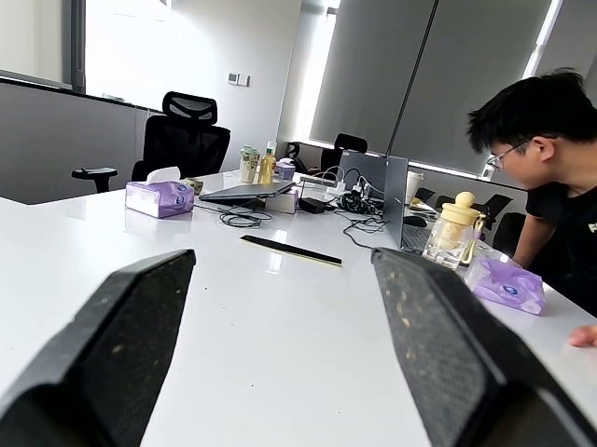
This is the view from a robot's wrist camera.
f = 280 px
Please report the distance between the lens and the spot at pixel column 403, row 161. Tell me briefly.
728 mm, roughly.
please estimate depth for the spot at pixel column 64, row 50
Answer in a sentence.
That's 1489 mm.
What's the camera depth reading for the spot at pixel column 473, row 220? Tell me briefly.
Depth: 593 mm.
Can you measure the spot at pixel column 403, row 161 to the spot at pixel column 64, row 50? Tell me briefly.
About 1865 mm apart.
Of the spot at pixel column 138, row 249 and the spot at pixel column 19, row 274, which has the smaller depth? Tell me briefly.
Going with the spot at pixel column 19, row 274.
